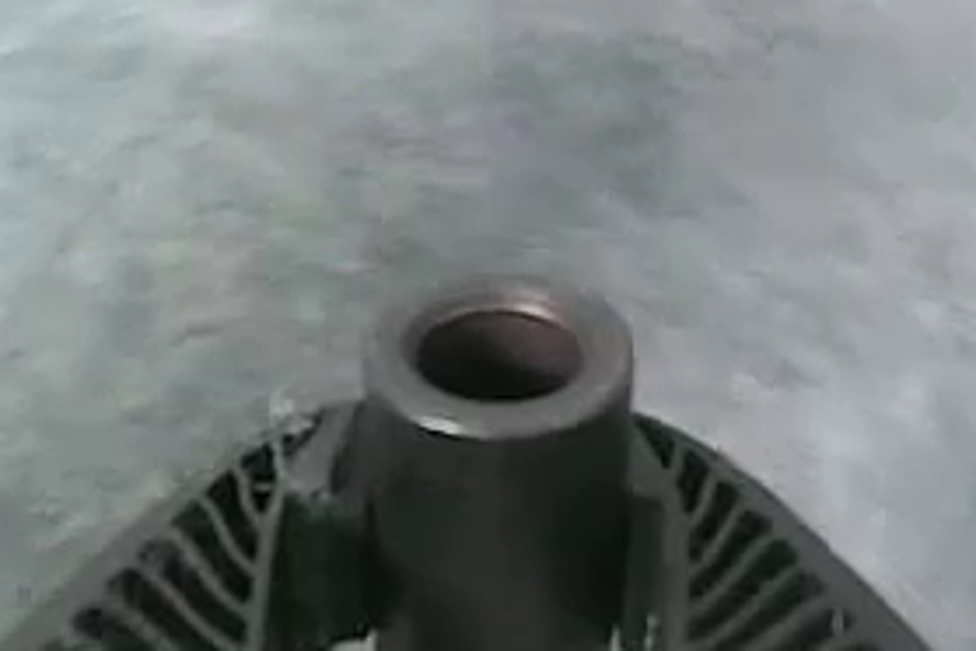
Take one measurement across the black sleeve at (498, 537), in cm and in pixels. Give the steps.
Physical size ≈ 2.0 cm
Endpoints: (363, 533), (629, 541)
Size in pixels = √((629 − 363)² + (541 − 533)²) = 266 px
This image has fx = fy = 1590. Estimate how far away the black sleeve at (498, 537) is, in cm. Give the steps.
Depth = focal length × physical size / size in pixels = 1590 × 2.0 / 266 = 12.0 cm
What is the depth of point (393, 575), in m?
0.118
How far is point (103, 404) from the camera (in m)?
0.251
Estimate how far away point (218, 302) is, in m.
0.257
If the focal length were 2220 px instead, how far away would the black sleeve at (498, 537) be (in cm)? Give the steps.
Depth = focal length × physical size / size in pixels = 2220 × 2.0 / 266 = 16.7 cm
